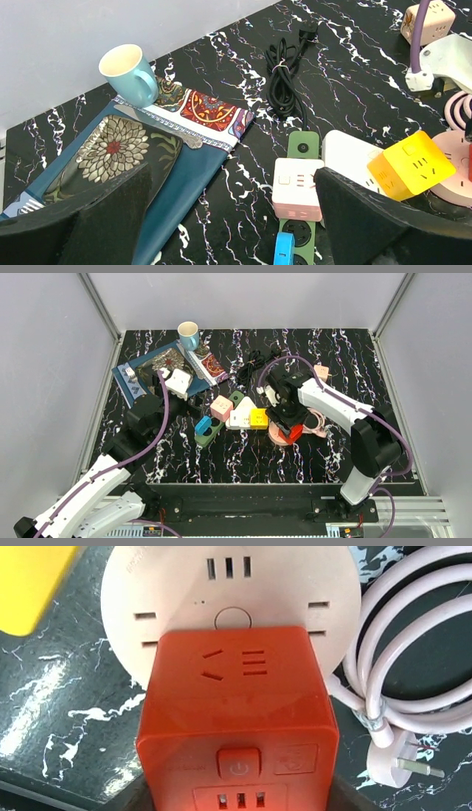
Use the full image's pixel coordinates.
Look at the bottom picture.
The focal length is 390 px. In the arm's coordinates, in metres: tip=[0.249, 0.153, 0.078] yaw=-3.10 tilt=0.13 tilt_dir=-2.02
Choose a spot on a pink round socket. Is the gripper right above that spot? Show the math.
Pink round socket: pixel (224, 572)
Going straight down, the gripper lands at: (242, 775)
Error right in the image ≈ -0.003 m
Error up in the image ≈ 0.062 m
Image right, in the arm's axes = (cos(yaw), sin(yaw)) = (cos(-3.10), sin(-3.10)) = (-0.999, -0.042)
Image up, in the arm's axes = (-sin(yaw), cos(yaw)) = (0.042, -0.999)
Move = error right * image right + error up * image up = -0.003 * (-0.999, -0.042) + 0.062 * (0.042, -0.999) = (0.006, -0.062) m
New position = tip + move = (0.249, 0.153) + (0.006, -0.062) = (0.255, 0.091) m
Length of the move = sqrt(0.006^2 + (-0.062)^2) = 0.062 m
Lined up (within 0.02 m)? 0.062 >= 0.02, so no
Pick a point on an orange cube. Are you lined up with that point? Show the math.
Orange cube: pixel (236, 736)
Going straight down, the gripper lands at: (242, 775)
Error right in the image ≈ -0.002 m
Error up in the image ≈ 0.041 m
Image right, in the arm's axes = (cos(yaw), sin(yaw)) = (cos(-3.10), sin(-3.10)) = (-0.999, -0.042)
Image up, in the arm's axes = (-sin(yaw), cos(yaw)) = (0.042, -0.999)
Move = error right * image right + error up * image up = -0.002 * (-0.999, -0.042) + 0.041 * (0.042, -0.999) = (0.004, -0.041) m
New position = tip + move = (0.249, 0.153) + (0.004, -0.041) = (0.253, 0.112) m
Length of the move = sqrt(0.004^2 + (-0.041)^2) = 0.041 m
Lined up (within 0.02 m)? 0.041 >= 0.02, so no
